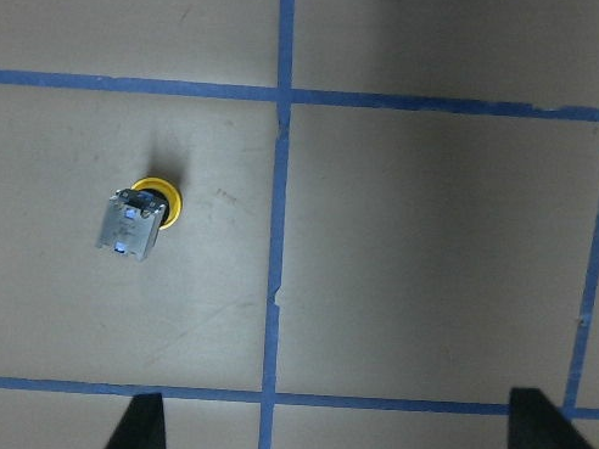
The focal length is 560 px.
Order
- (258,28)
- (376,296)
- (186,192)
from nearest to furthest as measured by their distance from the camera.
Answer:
(258,28) → (186,192) → (376,296)

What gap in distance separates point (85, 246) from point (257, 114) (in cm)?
16.1

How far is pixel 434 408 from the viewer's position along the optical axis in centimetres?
46.5

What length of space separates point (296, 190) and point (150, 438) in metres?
0.293

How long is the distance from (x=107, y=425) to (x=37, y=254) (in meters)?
0.150

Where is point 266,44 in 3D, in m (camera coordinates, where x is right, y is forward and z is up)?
(-0.023, 0.386, 0.125)

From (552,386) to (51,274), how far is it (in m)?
0.402

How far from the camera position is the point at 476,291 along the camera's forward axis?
43.9cm

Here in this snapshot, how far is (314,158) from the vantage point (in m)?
0.408

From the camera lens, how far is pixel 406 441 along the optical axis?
1.545 feet

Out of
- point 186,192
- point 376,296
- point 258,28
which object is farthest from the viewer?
point 376,296

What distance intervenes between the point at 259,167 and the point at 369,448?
9.79 inches

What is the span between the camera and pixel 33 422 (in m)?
0.454

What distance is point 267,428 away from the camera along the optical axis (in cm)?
46.3

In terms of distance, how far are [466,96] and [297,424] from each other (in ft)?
0.939

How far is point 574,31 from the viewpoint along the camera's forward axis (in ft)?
1.283

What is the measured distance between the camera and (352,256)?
0.428m

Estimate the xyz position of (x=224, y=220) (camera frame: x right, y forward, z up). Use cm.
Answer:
(-5.6, 41.7, 0.3)

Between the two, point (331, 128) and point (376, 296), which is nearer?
point (331, 128)

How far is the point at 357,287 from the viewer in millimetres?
435

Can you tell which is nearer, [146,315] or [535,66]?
[535,66]

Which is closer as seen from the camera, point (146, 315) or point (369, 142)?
point (369, 142)

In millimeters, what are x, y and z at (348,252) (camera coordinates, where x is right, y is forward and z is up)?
(37, 427, -21)
